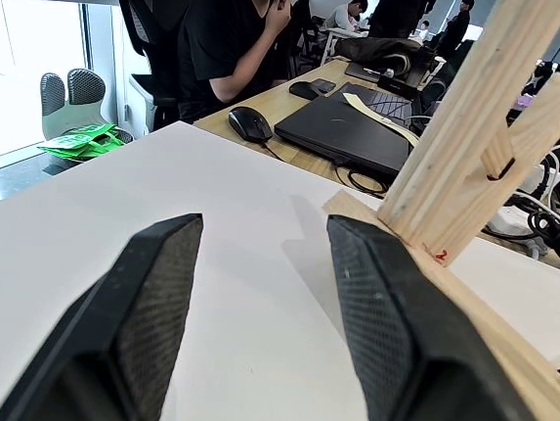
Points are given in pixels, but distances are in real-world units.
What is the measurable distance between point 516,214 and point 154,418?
21.88 inches

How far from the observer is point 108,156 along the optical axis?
1.279 feet

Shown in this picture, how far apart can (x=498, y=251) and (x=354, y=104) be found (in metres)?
0.56

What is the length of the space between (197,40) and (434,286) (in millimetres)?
1068

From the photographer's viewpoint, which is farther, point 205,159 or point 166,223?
point 205,159

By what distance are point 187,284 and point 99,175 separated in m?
0.33

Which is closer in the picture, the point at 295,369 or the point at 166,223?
the point at 166,223

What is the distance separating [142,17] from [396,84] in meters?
1.01

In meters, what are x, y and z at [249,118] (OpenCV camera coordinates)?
(-0.058, -0.173, 0.560)

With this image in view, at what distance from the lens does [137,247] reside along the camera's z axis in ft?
0.23

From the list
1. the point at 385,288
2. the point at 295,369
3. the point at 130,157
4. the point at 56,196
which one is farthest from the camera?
the point at 130,157

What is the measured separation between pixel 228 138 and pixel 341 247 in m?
0.48

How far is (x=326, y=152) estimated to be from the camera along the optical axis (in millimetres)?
555

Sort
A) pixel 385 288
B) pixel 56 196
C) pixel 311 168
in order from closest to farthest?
pixel 385 288, pixel 56 196, pixel 311 168

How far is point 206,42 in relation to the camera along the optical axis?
92.5 centimetres

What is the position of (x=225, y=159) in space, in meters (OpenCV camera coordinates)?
(-0.086, -0.081, 0.461)

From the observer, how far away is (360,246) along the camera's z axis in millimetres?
75

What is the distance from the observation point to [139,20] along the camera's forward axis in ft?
3.48

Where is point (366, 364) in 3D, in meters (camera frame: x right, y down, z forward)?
(0.020, 0.036, 0.071)

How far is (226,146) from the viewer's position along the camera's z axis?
1.643ft

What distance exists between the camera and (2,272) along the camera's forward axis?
0.719 ft

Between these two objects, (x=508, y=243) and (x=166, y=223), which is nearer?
(x=166, y=223)

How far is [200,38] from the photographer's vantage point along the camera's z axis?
92.5 cm
